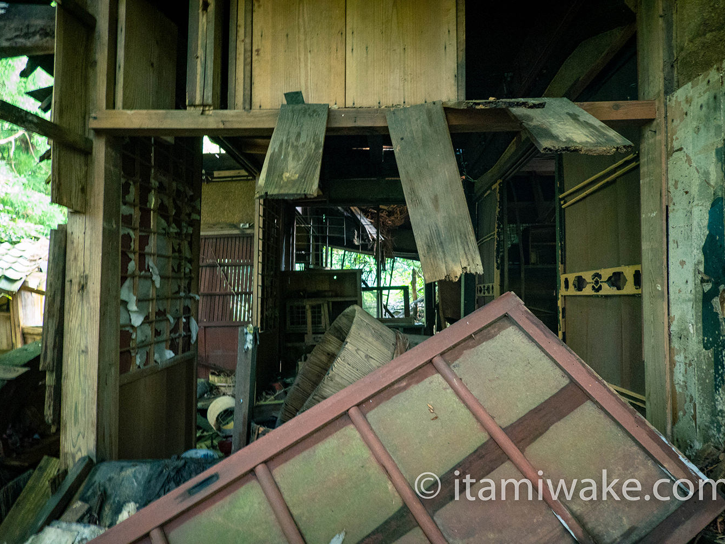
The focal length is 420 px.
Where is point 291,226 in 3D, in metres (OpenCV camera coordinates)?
(-1.52, -1.00, 9.10)

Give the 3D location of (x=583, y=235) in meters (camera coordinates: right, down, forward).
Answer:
(2.23, -0.37, 4.15)

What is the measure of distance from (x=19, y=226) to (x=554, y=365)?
14.5m

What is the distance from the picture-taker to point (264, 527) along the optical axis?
5.94ft

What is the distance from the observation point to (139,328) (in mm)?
3695

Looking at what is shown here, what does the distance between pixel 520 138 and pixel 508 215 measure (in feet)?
12.3

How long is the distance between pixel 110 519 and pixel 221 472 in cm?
171

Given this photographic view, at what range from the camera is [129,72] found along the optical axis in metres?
3.40

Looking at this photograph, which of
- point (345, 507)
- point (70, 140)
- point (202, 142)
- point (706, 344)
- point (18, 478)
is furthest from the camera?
point (202, 142)

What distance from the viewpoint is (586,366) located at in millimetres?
2063

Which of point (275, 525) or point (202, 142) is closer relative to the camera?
point (275, 525)

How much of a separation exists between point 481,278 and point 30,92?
667cm

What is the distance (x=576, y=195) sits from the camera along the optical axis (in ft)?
14.0

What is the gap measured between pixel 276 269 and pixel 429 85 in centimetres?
519

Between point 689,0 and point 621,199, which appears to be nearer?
point 689,0

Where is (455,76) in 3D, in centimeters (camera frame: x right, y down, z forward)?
(74, -155, 330)

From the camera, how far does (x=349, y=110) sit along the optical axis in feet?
10.4

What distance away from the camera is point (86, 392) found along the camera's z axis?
317 cm

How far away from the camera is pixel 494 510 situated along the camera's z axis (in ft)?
5.71

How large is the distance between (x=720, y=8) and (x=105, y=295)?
4.61 meters

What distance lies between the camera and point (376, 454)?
6.25 feet

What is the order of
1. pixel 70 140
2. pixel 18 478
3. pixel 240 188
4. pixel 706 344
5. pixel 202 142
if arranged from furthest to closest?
1. pixel 240 188
2. pixel 202 142
3. pixel 18 478
4. pixel 70 140
5. pixel 706 344

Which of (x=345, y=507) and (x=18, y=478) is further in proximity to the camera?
(x=18, y=478)
